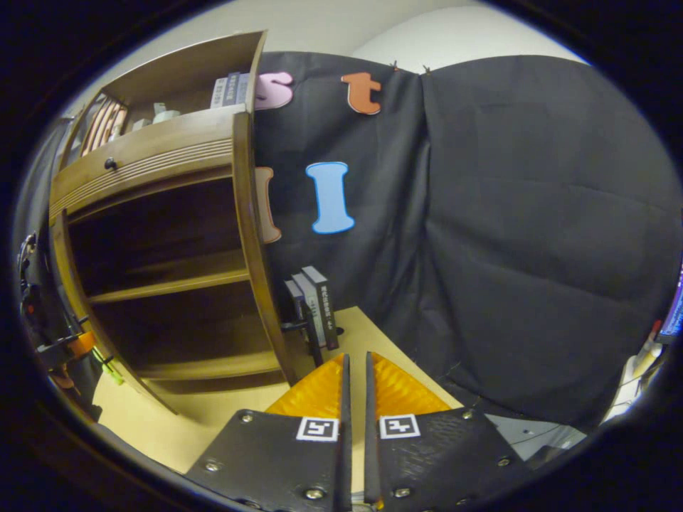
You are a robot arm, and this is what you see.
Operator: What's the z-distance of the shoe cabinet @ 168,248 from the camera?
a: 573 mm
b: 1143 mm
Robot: a: 573 mm
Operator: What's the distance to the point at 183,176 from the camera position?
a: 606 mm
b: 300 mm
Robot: b: 300 mm
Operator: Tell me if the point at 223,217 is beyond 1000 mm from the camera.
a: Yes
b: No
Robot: b: No
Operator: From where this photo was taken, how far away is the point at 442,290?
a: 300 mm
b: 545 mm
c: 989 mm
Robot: c: 989 mm
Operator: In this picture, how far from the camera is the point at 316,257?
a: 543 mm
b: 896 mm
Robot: b: 896 mm
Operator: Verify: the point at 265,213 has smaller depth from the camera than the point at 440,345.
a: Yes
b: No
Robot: a: Yes
